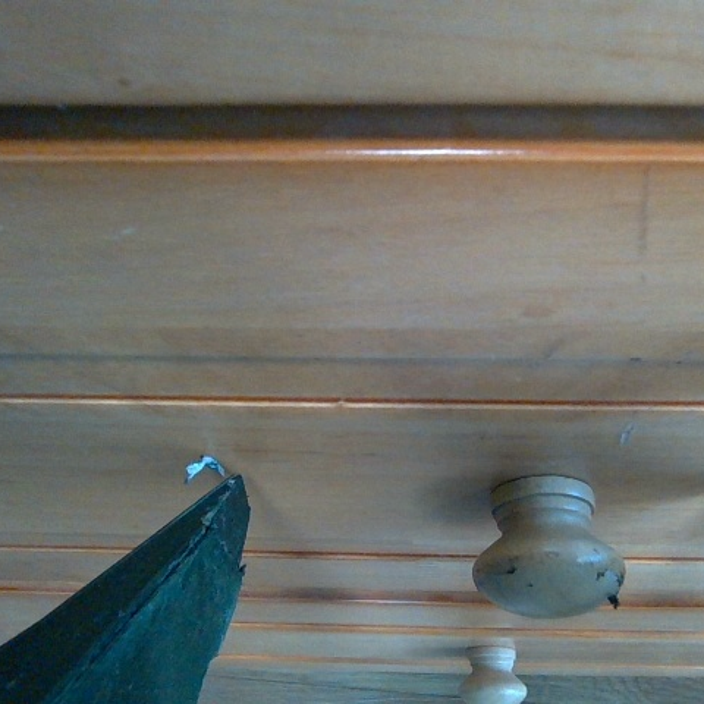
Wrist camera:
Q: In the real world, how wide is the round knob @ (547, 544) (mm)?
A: ~20 millimetres.
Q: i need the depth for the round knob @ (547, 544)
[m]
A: ~0.09 metres.
